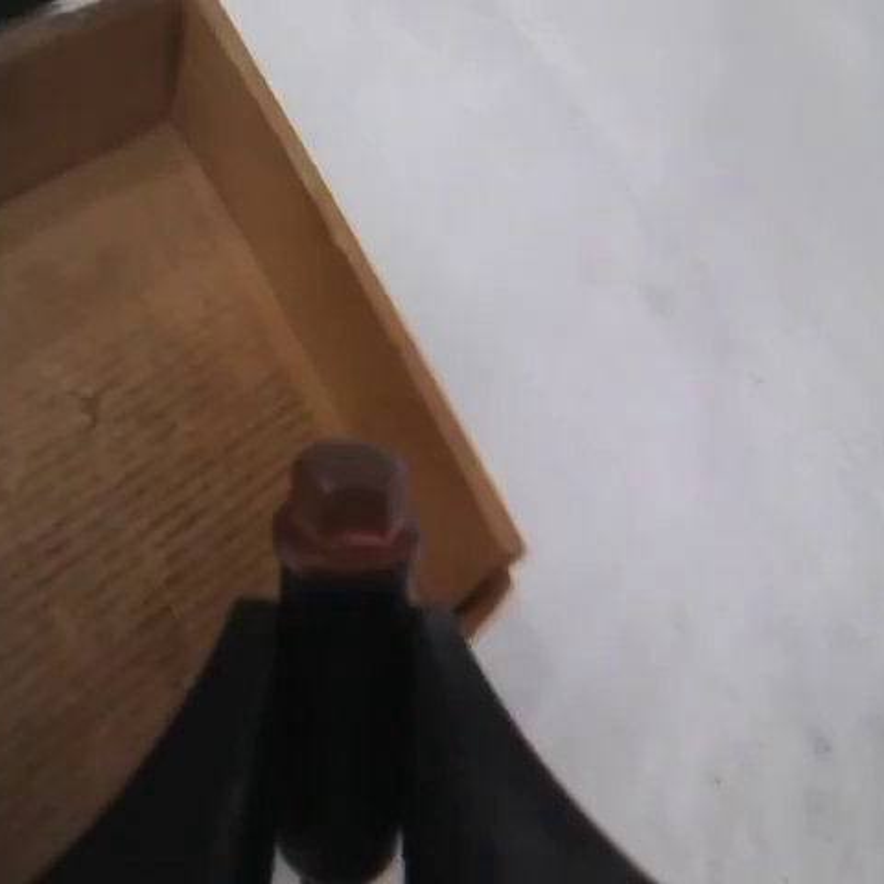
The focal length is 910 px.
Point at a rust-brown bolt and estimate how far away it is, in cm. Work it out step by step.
Pixel: (345, 516)
Endpoints: (344, 440), (347, 569)
Span in the image = √((347 - 344)² + (569 - 440)²) = 129 px
Physical span ≈ 1.5 cm
Distance = focal length · physical span / span in the image = 910 · 1.5 / 129 = 10.6 cm
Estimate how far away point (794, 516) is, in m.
0.252
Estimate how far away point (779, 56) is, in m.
0.309
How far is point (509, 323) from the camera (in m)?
0.247
